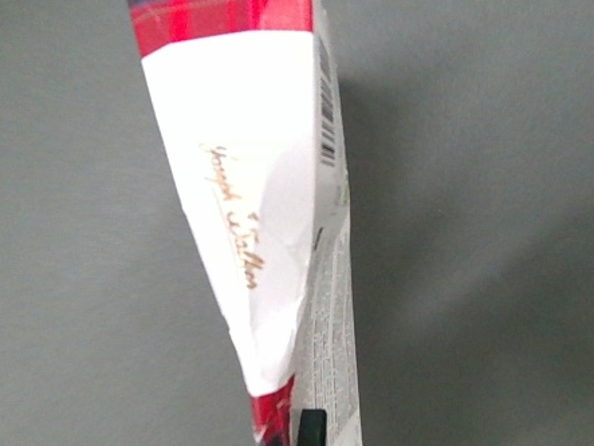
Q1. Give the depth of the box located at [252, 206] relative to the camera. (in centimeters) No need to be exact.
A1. Its depth is about 12 centimeters.

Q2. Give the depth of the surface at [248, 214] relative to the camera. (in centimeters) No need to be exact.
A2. Its depth is about 12 centimeters.

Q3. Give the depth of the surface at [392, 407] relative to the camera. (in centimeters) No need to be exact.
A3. Its depth is about 25 centimeters.

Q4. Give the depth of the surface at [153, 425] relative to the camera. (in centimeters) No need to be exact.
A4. Its depth is about 26 centimeters.

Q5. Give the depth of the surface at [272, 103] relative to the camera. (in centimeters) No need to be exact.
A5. Its depth is about 12 centimeters.

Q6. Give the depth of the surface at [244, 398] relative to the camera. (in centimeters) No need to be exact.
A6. Its depth is about 26 centimeters.

